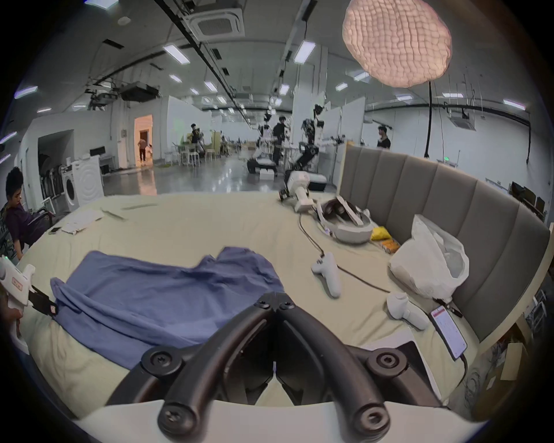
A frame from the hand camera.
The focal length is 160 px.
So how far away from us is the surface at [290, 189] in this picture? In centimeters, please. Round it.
Maybe 82 centimeters.
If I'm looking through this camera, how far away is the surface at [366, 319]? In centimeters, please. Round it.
Close to 27 centimeters.
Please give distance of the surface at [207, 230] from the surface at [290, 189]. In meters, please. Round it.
Approximately 0.46 meters.
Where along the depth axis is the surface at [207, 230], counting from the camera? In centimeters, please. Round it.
Maybe 54 centimeters.
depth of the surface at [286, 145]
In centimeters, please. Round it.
The surface at [286, 145] sits about 357 centimeters away.
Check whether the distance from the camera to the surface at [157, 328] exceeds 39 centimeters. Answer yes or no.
no
